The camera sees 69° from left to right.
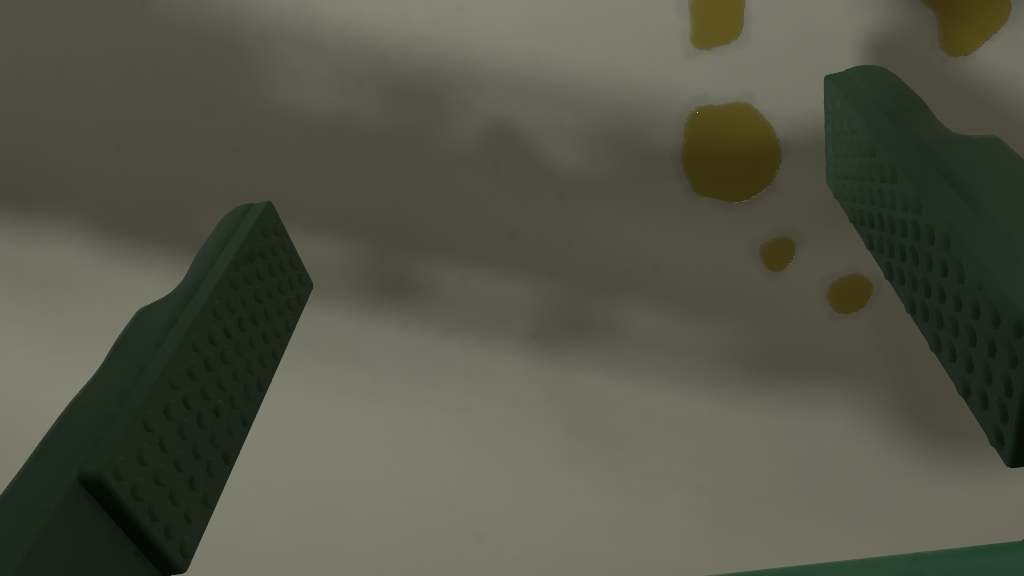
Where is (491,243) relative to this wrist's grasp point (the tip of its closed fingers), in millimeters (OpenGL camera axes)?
(-13, -3, -125)

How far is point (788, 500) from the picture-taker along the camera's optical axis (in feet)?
1.039

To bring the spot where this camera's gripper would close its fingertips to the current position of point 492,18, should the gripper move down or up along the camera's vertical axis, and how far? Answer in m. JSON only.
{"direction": "up", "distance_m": 0.068}

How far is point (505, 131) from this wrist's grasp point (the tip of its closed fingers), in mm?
115

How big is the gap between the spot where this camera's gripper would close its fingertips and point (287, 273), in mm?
53

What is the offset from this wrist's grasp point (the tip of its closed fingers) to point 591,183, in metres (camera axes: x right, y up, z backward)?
(0.022, 0.018, -0.117)

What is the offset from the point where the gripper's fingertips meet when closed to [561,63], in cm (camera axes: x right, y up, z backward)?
(1.1, 5.5, -10.1)

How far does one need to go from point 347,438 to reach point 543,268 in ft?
0.352

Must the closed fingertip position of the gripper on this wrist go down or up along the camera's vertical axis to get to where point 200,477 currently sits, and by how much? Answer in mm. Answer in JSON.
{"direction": "down", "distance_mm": 46}

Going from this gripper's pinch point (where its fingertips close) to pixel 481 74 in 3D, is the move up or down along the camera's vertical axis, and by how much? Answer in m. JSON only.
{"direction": "up", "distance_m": 0.052}

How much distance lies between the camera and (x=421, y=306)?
0.279 meters

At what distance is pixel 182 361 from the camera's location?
0.112 metres

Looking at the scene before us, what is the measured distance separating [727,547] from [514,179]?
18.9 cm

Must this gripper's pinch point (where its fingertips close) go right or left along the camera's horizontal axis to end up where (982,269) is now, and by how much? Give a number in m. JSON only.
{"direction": "right", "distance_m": 0.046}

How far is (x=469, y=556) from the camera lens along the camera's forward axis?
327 mm

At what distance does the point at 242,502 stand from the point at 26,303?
0.114 meters

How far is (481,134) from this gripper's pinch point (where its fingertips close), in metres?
0.116

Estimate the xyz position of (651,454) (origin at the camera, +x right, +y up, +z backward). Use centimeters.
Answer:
(5.7, -6.8, -30.7)

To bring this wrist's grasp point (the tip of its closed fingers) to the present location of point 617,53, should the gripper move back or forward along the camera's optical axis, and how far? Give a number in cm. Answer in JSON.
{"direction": "forward", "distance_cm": 10.0}

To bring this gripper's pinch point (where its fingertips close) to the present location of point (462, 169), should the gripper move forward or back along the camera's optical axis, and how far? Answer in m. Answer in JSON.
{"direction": "forward", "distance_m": 0.114}
